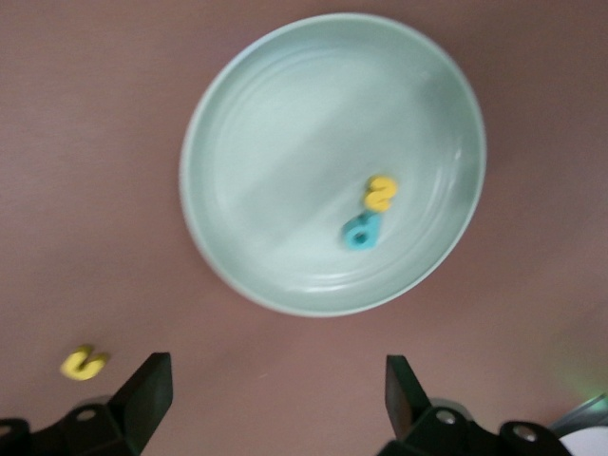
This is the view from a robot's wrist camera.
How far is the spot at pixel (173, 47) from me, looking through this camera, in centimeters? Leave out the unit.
21.4
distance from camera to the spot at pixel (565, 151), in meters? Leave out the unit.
0.281
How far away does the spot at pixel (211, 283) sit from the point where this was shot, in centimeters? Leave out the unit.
28.0
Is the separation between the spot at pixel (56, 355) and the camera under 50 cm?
Yes.
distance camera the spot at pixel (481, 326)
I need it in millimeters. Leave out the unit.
342
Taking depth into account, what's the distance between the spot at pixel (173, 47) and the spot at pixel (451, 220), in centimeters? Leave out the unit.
21.8
